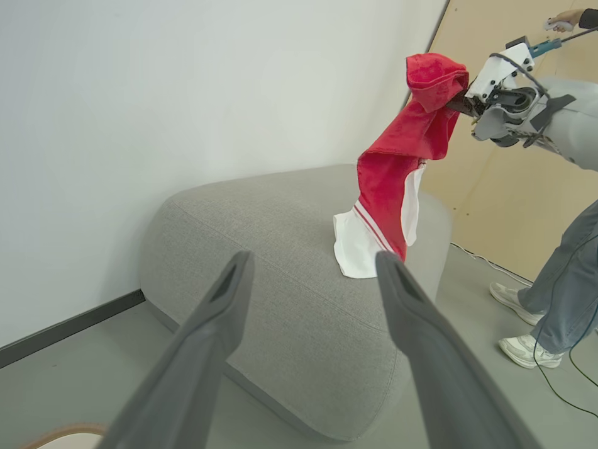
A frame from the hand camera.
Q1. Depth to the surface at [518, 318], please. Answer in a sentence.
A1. The distance from the camera to the surface at [518, 318] is 121.1 centimetres.

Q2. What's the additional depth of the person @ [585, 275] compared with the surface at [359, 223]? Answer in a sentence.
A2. Depth-wise, the person @ [585, 275] exceeds the surface at [359, 223] by 32.3 centimetres.

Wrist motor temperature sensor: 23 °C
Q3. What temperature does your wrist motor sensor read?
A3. 23 °C

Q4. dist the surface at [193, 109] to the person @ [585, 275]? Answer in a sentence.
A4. Measured point to point, the surface at [193, 109] and the person @ [585, 275] are 116.0 centimetres apart.

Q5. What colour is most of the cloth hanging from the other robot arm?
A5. Most of the hanging cloth is red.

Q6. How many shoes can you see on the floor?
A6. Two

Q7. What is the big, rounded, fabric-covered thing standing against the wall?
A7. A sofa or ottoman

